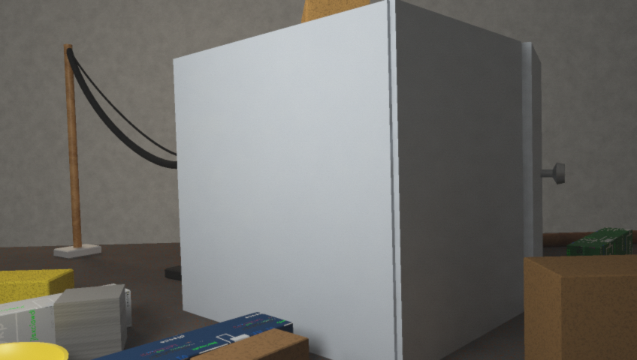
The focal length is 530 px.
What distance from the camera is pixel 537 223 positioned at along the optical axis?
622 millimetres

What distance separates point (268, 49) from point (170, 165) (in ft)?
1.252

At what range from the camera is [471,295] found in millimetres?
485

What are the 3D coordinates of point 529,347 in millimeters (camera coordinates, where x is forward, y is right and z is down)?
(374, 150, 119)

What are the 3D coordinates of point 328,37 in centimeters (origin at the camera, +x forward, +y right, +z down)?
(43.6, 0.8, -11.9)

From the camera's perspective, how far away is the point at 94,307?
46.5 centimetres

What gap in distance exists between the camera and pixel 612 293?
320mm

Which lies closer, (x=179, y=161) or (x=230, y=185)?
(x=230, y=185)

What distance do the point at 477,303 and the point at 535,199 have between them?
0.167 m

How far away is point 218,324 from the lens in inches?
16.87

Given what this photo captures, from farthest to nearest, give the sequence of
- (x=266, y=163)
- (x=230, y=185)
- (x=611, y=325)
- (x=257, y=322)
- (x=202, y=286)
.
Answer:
(x=202, y=286)
(x=230, y=185)
(x=266, y=163)
(x=257, y=322)
(x=611, y=325)

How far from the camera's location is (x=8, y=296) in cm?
61.4

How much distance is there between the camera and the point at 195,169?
0.581m

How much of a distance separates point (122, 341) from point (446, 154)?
13.34 inches

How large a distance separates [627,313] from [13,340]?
19.62 inches

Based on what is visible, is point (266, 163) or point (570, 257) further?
point (266, 163)

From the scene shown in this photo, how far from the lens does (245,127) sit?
0.518 m

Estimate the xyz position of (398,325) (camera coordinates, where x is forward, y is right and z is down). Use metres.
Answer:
(0.406, 0.062, 0.112)

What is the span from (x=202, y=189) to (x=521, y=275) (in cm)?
35.8

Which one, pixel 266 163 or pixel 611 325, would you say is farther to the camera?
pixel 266 163

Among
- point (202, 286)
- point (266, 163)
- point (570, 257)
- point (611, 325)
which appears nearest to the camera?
point (611, 325)

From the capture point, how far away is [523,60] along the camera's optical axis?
1.847ft

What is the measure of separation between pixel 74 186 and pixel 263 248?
633mm
